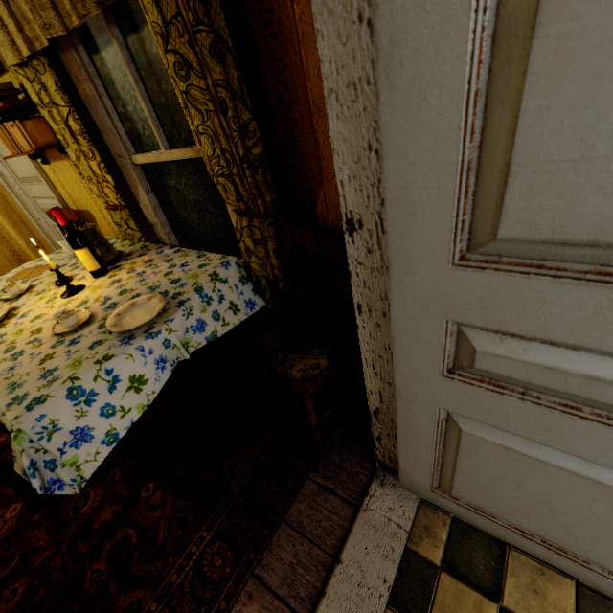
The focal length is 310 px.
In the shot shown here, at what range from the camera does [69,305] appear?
1.84 meters

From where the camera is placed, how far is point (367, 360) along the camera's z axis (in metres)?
1.07

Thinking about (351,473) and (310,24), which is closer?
(310,24)

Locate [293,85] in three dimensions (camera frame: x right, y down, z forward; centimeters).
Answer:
(-5, -89, 123)

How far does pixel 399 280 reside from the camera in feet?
2.46

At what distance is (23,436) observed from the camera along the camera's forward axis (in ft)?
3.87

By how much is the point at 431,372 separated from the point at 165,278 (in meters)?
1.60

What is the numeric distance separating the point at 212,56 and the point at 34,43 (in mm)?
1233

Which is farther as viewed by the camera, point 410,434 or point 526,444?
point 410,434

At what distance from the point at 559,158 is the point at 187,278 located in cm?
172

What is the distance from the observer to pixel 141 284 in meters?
1.85

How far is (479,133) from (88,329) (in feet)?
5.93

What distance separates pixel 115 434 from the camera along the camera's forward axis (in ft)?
4.45

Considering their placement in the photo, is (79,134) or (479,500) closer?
(479,500)

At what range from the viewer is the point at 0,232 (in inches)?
171

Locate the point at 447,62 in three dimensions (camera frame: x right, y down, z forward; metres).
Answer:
(0.21, -0.37, 0.46)

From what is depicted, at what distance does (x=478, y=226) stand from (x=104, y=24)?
2207 millimetres

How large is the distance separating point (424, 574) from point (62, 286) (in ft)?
8.52

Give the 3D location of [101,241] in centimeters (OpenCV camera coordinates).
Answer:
(-144, -45, 215)

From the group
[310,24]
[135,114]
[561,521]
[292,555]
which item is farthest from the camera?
[135,114]

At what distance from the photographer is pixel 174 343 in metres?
1.51

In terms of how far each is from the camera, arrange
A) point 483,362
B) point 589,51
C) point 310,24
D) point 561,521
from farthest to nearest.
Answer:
point 310,24 > point 561,521 > point 483,362 > point 589,51

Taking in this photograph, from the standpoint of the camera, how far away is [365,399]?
1803mm
